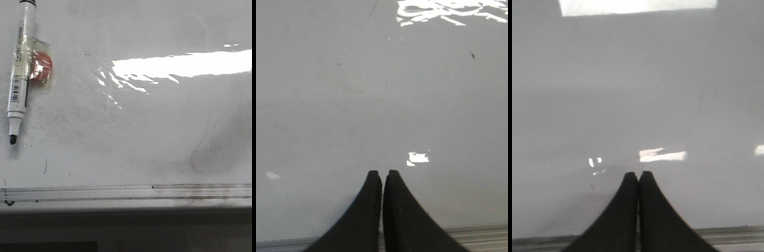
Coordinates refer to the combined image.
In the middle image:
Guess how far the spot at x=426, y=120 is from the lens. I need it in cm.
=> 15
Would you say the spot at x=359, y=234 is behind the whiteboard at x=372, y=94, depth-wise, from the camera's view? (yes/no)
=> No
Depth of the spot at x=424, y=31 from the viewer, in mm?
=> 151
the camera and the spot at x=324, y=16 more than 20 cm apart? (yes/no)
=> No
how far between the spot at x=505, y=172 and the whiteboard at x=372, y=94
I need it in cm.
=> 9
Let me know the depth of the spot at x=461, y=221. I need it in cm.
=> 15
